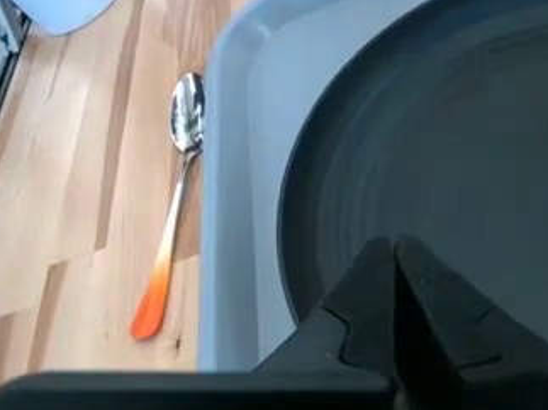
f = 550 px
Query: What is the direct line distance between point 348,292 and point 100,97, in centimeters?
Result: Roughly 41.1 cm.
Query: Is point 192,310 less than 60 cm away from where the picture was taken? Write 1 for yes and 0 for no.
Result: 1
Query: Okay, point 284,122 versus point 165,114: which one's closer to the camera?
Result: Point 284,122.
